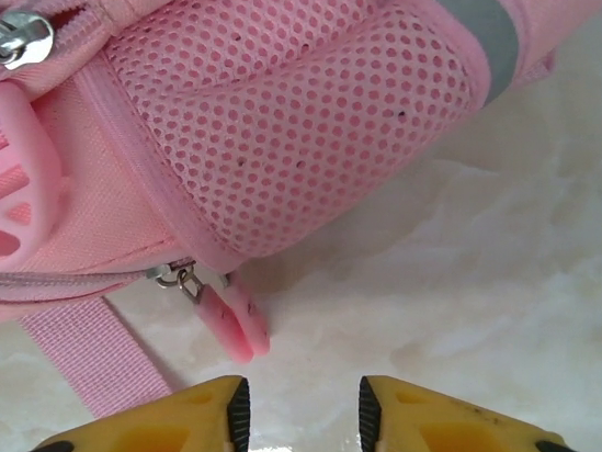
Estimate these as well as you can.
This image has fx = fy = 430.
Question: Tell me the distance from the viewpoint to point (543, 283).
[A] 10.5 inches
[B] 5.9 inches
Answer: B

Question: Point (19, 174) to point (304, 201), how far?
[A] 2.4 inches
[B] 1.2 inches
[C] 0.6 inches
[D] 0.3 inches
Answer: A

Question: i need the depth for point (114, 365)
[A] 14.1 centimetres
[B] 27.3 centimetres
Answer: A

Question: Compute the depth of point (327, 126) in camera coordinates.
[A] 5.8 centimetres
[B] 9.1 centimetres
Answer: B

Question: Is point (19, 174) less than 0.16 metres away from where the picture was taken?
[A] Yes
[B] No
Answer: A

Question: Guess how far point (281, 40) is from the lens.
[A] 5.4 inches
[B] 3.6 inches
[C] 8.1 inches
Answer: B

